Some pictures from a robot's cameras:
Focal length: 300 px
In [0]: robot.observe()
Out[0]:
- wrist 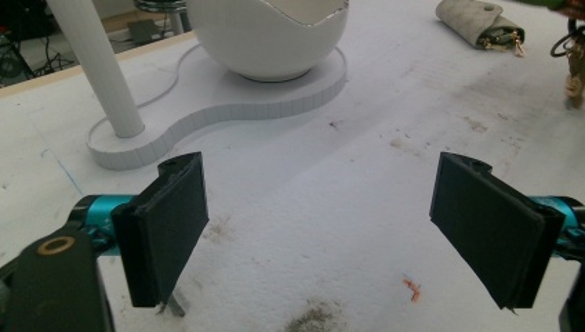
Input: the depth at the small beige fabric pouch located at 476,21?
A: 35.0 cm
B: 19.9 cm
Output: A
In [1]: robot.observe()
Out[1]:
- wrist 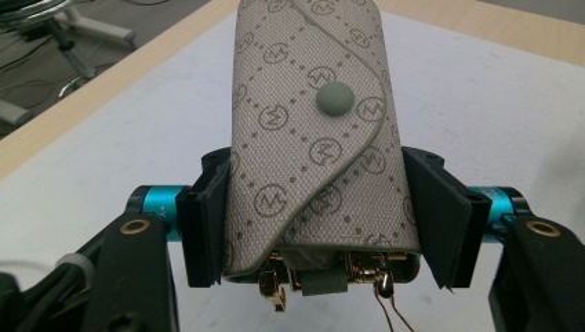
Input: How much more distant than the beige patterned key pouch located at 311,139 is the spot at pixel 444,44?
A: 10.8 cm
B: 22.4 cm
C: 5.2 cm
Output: B
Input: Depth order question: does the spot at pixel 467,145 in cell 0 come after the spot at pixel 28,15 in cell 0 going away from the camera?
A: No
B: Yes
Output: A
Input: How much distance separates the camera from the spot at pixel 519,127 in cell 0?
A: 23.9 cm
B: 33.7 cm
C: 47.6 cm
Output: A
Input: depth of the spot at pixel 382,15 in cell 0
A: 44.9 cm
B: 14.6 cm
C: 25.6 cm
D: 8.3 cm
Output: A
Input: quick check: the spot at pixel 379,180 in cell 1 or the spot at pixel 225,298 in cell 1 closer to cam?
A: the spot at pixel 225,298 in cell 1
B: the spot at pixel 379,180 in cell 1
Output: B
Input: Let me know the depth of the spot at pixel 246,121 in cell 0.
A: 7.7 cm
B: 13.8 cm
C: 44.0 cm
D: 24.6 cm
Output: D
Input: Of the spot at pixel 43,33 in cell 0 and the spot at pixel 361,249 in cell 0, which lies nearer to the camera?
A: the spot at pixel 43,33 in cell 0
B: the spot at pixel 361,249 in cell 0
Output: B
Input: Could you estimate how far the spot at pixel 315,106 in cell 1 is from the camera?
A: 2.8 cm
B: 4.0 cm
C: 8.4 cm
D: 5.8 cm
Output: C
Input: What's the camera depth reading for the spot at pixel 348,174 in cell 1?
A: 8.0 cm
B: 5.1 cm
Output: A
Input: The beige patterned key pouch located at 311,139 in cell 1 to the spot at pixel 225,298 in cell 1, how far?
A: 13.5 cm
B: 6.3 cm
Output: A
